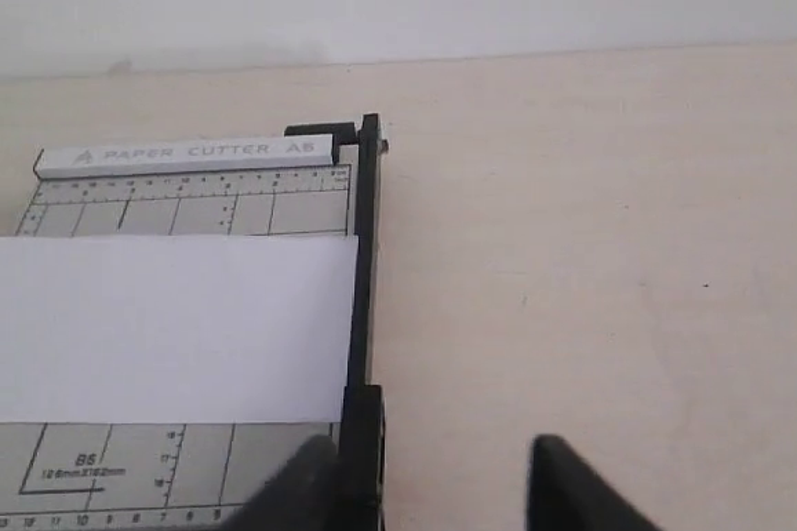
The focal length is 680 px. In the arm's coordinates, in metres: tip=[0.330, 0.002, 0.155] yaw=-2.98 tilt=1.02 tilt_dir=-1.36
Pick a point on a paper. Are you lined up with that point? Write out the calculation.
Paper: at (127, 330)
Spot straight below the gripper: below the image
Error right in the image ≈ -0.149 m
Error up in the image ≈ 0.132 m
Image right, in the arm's axes = (cos(yaw), sin(yaw)) = (cos(-2.98), sin(-2.98)) = (-0.987, -0.161)
Image up, in the arm's axes = (-sin(yaw), cos(yaw)) = (0.161, -0.987)
Move = error right * image right + error up * image up = -0.149 * (-0.987, -0.161) + 0.132 * (0.161, -0.987) = (0.168, -0.106) m
Target = tip + move = (0.330, 0.002) + (0.168, -0.106) = (0.498, -0.104) m
Length of the move = sqrt(0.168^2 + (-0.106)^2) = 0.199 m
Lined up (within 0.02 m)? 0.199 >= 0.02, so no
